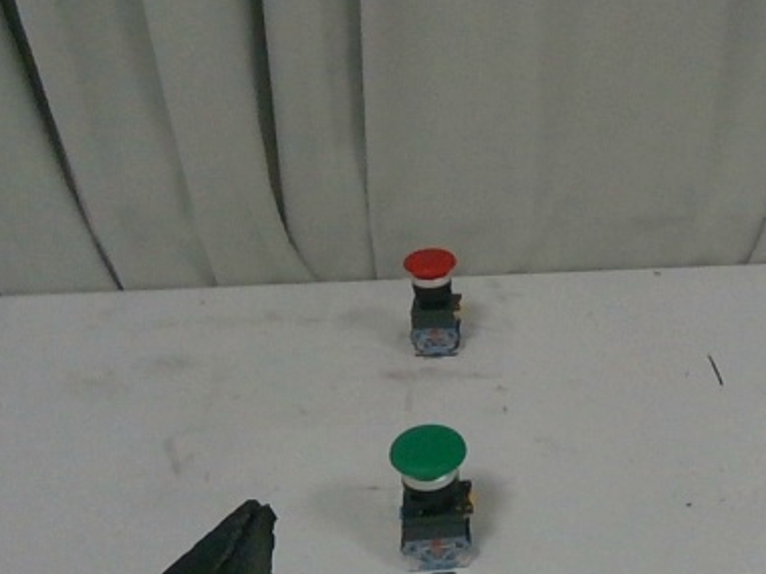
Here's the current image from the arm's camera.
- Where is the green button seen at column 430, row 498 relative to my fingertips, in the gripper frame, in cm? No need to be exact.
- 5 centimeters to the left, 20 centimeters down, 23 centimeters forward
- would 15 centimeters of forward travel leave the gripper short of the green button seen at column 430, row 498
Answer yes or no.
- yes
